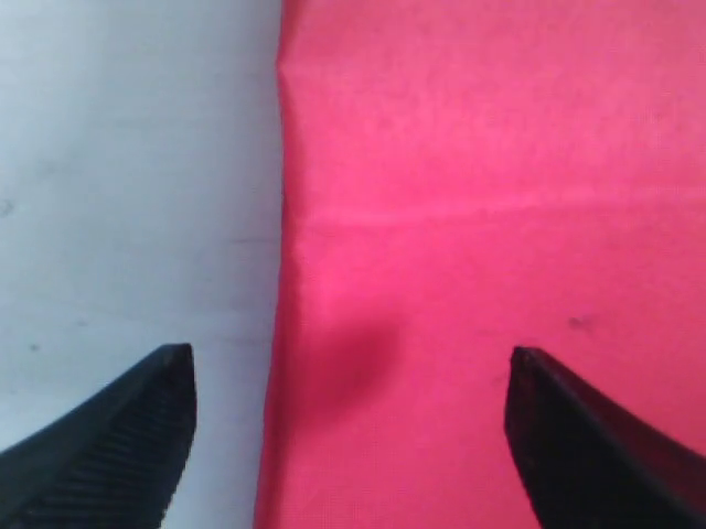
Along the line the hand is pointing, how far ahead of the fingertips does the cloth near [496, 220] lie, in centimetres? -> 3.0 centimeters
How much should the claw move across and up or down to aim at the cloth near [496, 220], in centimetres? -> 3.5 centimeters to the right; 2.8 centimeters up
